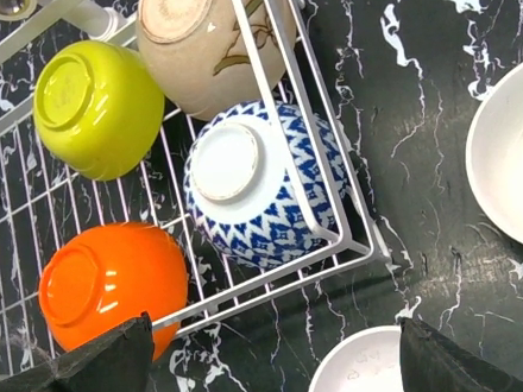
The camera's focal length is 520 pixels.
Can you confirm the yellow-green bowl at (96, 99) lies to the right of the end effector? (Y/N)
N

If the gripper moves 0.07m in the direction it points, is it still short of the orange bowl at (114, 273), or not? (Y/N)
Y

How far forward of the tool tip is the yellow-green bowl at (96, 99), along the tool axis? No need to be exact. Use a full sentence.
Looking down the gripper's axis, the fingertips are behind the yellow-green bowl at (96, 99) by 0.26m.

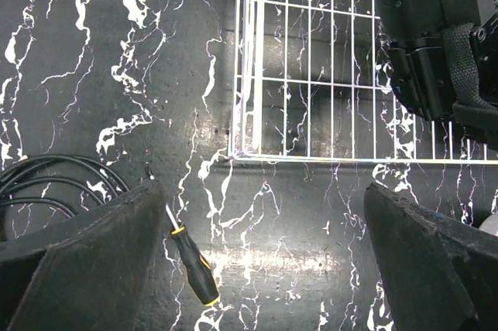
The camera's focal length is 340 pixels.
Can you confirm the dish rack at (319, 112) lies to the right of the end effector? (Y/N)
Y

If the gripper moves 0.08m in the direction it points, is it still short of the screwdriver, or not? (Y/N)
N

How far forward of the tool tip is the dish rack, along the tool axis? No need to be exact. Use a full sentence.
Looking down the gripper's axis, the fingertips are behind the dish rack by 0.21m.

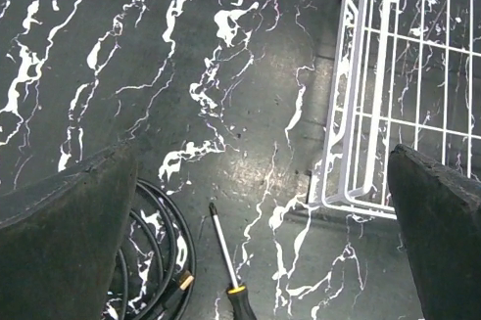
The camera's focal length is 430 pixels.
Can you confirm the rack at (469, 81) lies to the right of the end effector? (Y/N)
Y

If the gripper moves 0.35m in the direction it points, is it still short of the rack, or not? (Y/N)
N

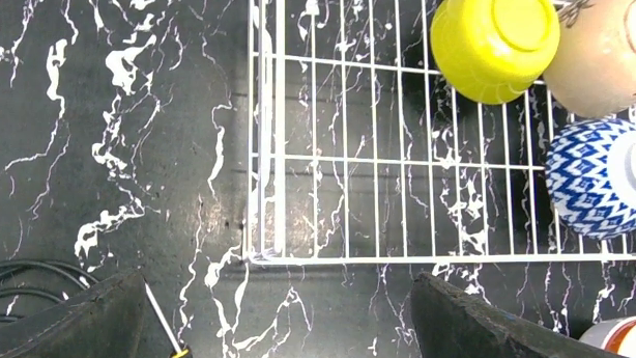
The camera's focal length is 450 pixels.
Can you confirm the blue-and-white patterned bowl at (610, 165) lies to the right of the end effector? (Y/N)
Y

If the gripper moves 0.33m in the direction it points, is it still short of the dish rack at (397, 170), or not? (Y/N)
N

